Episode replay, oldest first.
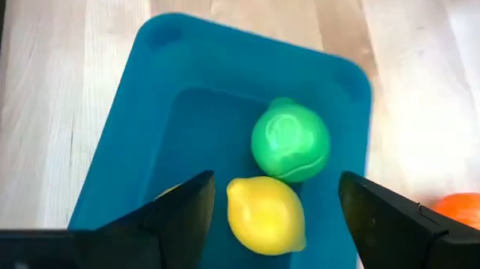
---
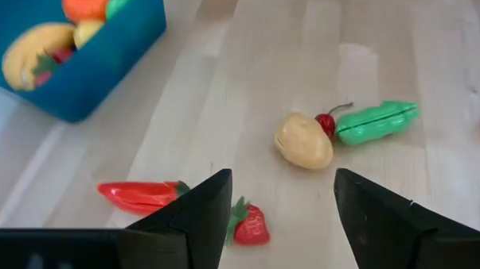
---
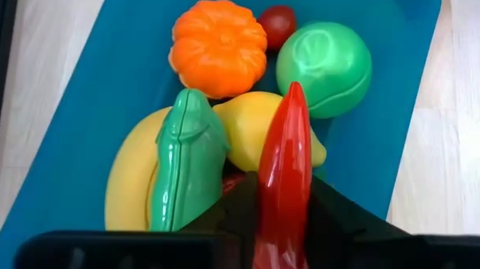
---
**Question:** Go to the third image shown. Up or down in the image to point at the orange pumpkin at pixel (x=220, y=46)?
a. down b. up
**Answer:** b. up

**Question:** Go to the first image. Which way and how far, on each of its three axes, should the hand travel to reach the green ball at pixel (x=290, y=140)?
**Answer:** right: 1.0 cm / up: 0.4 cm / forward: 4.0 cm

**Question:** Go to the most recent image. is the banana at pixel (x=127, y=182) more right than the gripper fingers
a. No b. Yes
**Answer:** a. No

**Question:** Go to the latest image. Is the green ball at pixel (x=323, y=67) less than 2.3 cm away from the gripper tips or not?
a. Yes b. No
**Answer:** b. No

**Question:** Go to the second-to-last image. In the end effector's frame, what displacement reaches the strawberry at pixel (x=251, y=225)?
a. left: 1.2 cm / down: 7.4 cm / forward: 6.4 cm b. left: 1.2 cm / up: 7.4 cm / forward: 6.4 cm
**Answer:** a. left: 1.2 cm / down: 7.4 cm / forward: 6.4 cm

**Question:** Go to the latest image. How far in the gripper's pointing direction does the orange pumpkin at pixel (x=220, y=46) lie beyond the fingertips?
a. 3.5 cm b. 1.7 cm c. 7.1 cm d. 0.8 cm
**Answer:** a. 3.5 cm

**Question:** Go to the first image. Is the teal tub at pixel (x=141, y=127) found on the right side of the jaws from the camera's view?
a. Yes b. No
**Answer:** b. No

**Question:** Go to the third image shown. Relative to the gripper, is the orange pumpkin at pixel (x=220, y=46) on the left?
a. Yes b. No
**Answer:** a. Yes

